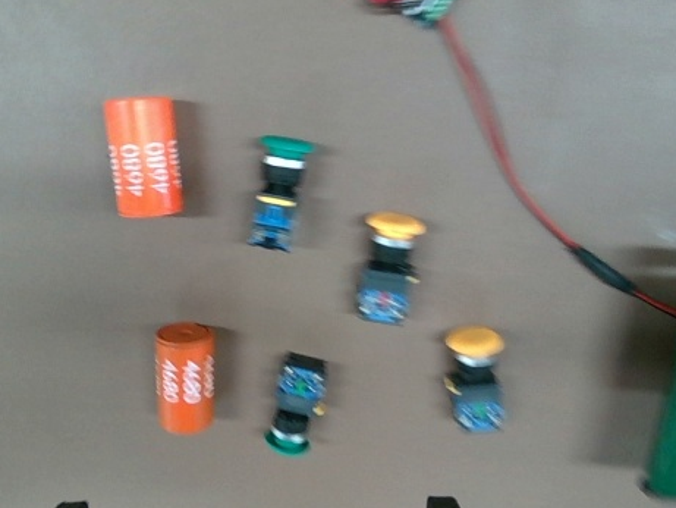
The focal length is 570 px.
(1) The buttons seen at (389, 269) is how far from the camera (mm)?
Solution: It's about 420 millimeters away.
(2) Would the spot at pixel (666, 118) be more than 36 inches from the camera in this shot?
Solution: No
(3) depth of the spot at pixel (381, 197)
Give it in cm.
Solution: Looks like 43.4 centimeters.
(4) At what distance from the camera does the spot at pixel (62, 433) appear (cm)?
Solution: Approximately 48.7 centimeters.
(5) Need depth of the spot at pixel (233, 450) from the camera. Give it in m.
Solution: It's 0.488 meters away.
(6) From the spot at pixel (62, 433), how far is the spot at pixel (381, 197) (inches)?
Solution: Around 13.9 inches.
